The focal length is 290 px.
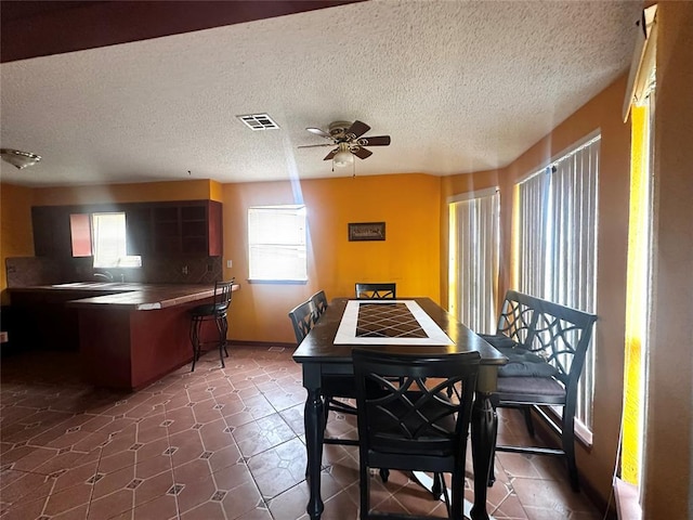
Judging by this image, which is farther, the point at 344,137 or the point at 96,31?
the point at 344,137

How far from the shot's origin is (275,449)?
79.0 inches

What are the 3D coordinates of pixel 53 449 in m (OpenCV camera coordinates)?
(-2.05, 1.32, 2.02)

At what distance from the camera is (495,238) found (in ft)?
10.8

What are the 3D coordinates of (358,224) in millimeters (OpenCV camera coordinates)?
(171, -484, 3961)

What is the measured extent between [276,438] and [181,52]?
2445mm

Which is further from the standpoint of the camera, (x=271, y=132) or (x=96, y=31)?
(x=271, y=132)

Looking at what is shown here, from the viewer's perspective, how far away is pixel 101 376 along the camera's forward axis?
9.37 ft

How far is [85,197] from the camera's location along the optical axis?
430 cm

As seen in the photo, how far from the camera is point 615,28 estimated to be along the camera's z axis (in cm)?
126

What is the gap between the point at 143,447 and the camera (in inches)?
79.7

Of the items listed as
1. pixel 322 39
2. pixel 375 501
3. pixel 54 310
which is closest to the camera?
pixel 322 39

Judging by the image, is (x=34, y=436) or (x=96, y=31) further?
(x=34, y=436)

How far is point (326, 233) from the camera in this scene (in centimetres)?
402

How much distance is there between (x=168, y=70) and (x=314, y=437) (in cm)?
206

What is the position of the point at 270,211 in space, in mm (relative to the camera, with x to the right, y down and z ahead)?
(-1120, -707, 4227)

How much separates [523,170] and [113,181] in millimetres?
5128

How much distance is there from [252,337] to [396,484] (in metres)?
3.02

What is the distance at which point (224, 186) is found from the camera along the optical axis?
4.23 metres

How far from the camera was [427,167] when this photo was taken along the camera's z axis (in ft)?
11.5

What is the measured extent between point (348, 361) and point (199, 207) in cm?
349

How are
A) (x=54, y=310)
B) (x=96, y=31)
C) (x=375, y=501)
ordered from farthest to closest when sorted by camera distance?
(x=54, y=310), (x=375, y=501), (x=96, y=31)

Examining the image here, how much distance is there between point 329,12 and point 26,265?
5.61 meters
